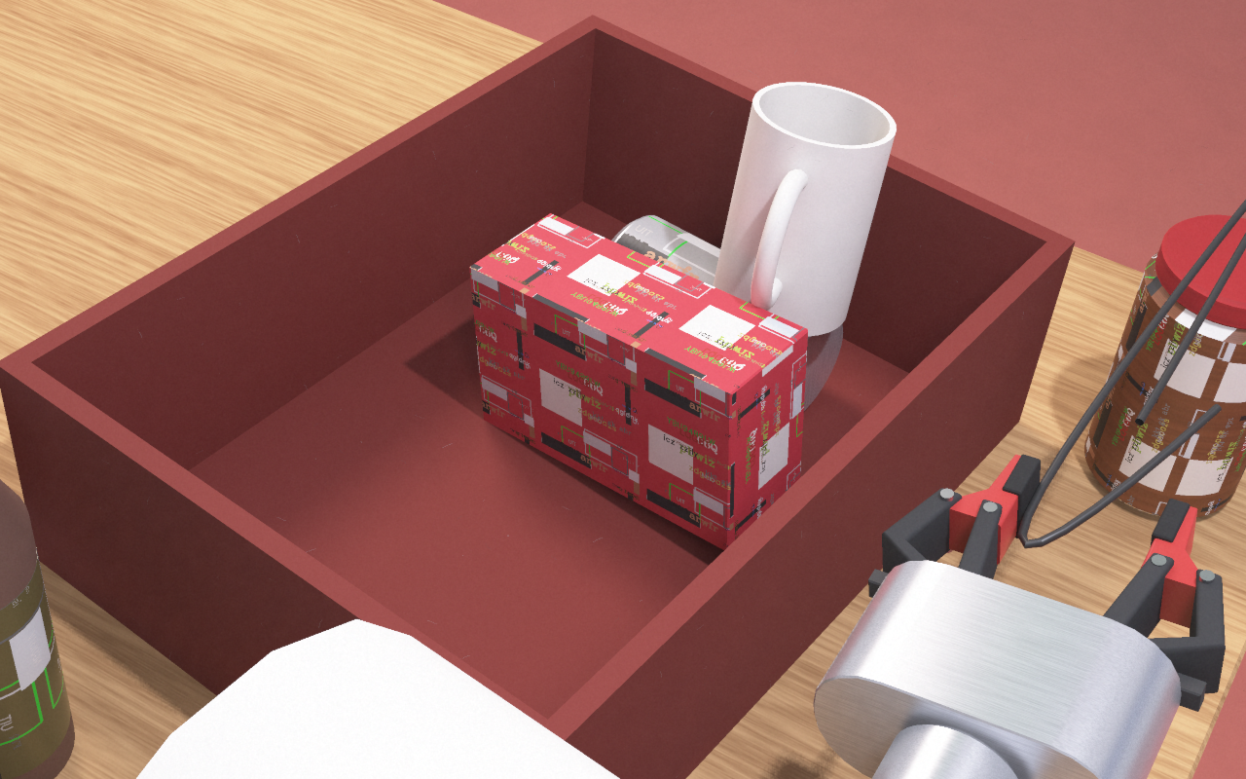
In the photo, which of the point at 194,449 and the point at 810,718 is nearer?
the point at 810,718

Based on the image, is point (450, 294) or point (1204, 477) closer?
point (1204, 477)

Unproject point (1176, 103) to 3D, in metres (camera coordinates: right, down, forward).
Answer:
(0.751, -0.388, 2.396)

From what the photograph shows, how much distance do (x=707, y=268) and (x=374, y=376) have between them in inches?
7.17

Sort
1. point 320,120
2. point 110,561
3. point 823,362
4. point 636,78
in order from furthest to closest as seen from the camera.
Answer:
point 320,120, point 636,78, point 823,362, point 110,561

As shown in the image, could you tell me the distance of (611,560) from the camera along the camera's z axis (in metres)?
0.84

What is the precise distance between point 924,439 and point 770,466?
7.2 centimetres

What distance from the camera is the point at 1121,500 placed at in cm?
88.9

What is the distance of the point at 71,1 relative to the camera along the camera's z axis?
1.18 m

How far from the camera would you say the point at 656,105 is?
38.24 inches

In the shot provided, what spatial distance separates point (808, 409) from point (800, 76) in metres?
1.52

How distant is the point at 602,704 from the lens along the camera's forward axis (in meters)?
0.63

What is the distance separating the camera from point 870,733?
1.738 feet

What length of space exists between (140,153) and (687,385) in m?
0.44

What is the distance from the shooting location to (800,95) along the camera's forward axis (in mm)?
848

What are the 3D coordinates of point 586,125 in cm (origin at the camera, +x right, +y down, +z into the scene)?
(-2.1, -15.1, 101.1)

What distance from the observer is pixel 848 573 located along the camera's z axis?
0.81 m
